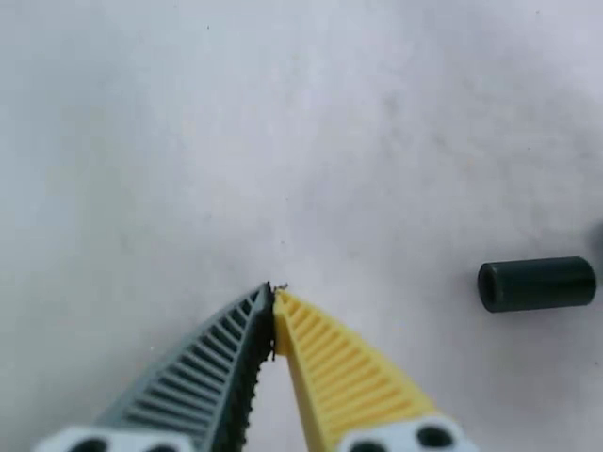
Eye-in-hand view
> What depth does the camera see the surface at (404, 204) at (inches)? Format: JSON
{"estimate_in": 6.9}
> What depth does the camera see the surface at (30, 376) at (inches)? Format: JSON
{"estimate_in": 6.3}
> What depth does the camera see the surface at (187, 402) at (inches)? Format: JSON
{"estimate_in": 3.2}
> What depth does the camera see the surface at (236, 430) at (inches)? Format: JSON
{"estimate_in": 3.3}
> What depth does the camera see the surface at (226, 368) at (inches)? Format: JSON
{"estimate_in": 3.6}
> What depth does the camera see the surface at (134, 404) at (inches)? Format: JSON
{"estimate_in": 3.2}
